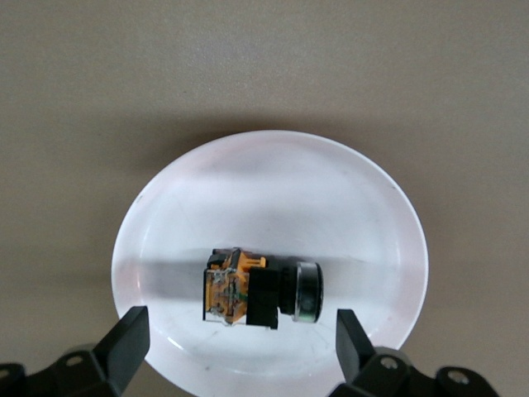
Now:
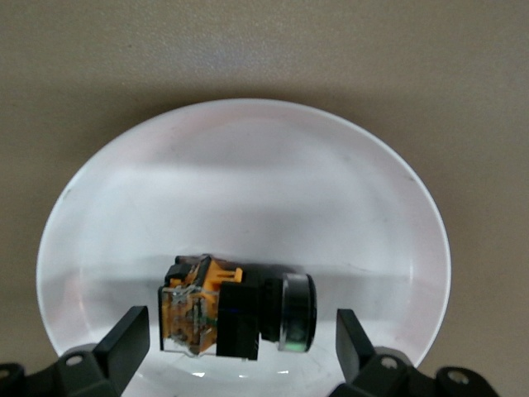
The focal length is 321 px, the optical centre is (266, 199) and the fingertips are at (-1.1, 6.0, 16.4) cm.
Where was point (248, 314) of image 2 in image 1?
[270, 292]
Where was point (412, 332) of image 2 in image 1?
[400, 312]
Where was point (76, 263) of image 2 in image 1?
[137, 254]
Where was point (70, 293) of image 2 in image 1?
[132, 277]
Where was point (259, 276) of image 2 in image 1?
[279, 264]
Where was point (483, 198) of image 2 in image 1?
[455, 203]
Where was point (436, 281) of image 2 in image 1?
[417, 270]
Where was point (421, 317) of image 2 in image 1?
[407, 299]
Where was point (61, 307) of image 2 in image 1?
[125, 288]
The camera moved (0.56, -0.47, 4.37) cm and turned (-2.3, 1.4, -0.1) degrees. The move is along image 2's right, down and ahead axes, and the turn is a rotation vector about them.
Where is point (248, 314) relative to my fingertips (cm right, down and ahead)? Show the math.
Match in image 1: (270, 292)
Lens distortion: small
Corrected for the turn = (270, 292) rotated by (2.3, -1.4, 0.1) degrees = (262, 278)
Disparity in y = 278 - 314 = -36 px
Pixels from centre = 278 - 199 = 79 px
Depth = (focal length × move down - pixels from centre × move ahead) / disparity = (321 × (-0.47) - 79 × 4.37) / (-36) = (-150.87 - 345.23) / (-36) = -496.1 / (-36) = 13.8 cm
Right of the camera = (x - centre x) × depth / focal length = (248 - 266) × 13.8 / 321 = -0.8 cm
Down from the camera = (y - centre y) × depth / focal length = (314 - 199) × 13.8 / 321 = 4.9 cm
Offset = (right, down, depth) - fingertips = (-0.8, 4.9, 13.8) - (-1.1, 6.0, 16.4) = (0.3, -1.1, -2.6) cm
Would the fingertips close on that exact spot? maybe
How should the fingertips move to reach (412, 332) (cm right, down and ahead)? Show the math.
Match in image 1: (400, 312)
Lens distortion: small
Corrected for the turn = (400, 312) rotated by (2.3, -1.4, 0.1) degrees = (389, 297)
Disparity in y = 297 - 332 = -35 px
Pixels from centre = 297 - 199 = 98 px
Depth = (focal length × move down - pixels from centre × move ahead) / disparity = (321 × (-0.47) - 98 × 4.37) / (-35) = (-150.87 - 428.26) / (-35) = -579.13 / (-35) = 16.5 cm
Right of the camera = (x - centre x) × depth / focal length = (412 - 266) × 16.5 / 321 = 7.5 cm
Down from the camera = (y - centre y) × depth / focal length = (332 - 199) × 16.5 / 321 = 6.8 cm
Offset = (right, down, depth) - fingertips = (7.5, 6.8, 16.5) - (-1.1, 6.0, 16.4) = (8.6, 0.8, 0.1) cm
Would the fingertips close on that exact spot? no
